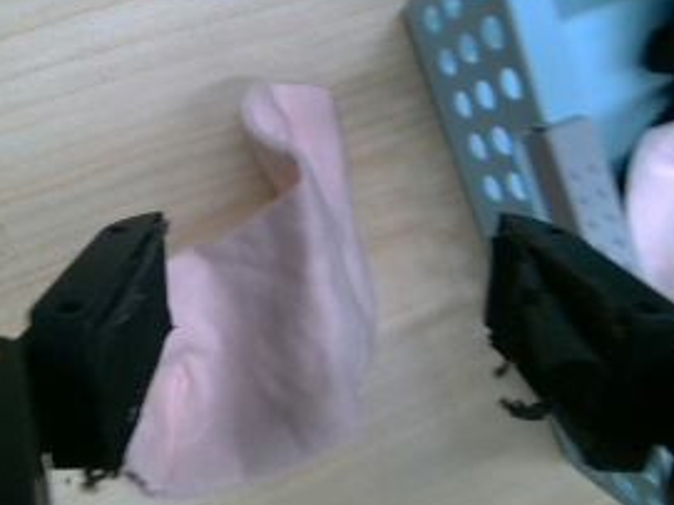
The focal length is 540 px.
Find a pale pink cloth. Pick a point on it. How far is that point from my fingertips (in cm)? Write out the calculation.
Where the fingertips would meet: at (332, 254), depth ~ 11.2 cm
Pale pink cloth: at (252, 404), depth ~ 18.9 cm
Forward = object depth - fingertip depth = 18.9 - 11.2 = 7.7 cm
Right of the fingertips ~ -2.1 cm
Down from the fingertips ~ 5.7 cm
Distance = sqrt(forward**2 + right**2 + down**2) = sqrt(7.7**2 + (-2.1)**2 + 5.7**2) = 9.8 cm
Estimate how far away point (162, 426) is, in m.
0.190
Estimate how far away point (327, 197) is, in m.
0.187
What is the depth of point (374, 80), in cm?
20.0
